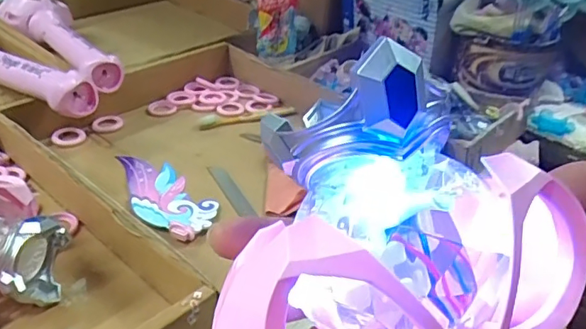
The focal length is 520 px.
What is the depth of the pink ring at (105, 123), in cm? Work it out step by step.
Endpoints: (91, 126), (123, 122)
Actual size ≈ 4.2 cm
Size in the image = sqrt((123 - 91)^2 + (126 - 122)^2) = 32 px
Depth = focal length * actual size / size in the image = 520 * 4.2 / 32 = 68.2 cm
